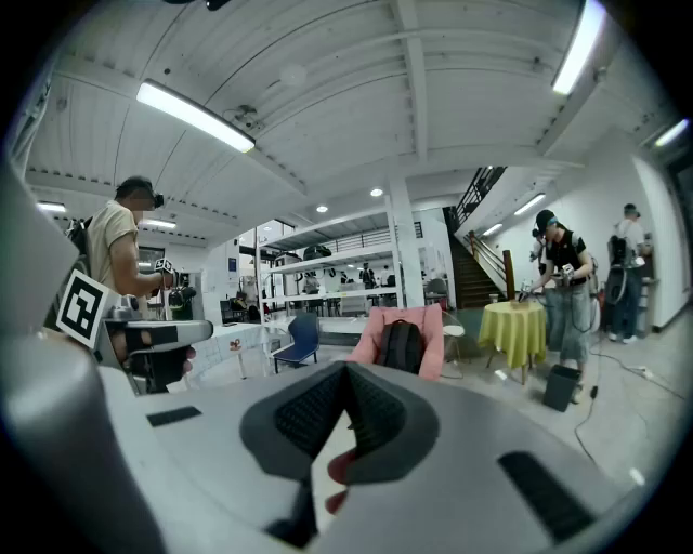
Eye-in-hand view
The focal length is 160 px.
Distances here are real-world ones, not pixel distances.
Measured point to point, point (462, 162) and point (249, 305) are 6.81 metres apart.
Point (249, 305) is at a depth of 5.35 metres.
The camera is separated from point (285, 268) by 2.08 metres.
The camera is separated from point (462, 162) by 1.73 metres.
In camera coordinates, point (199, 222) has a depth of 2.96 metres.
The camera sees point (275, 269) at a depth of 2.15 metres.
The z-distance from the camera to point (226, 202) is 2.54 metres.
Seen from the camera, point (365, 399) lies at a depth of 0.08 metres.
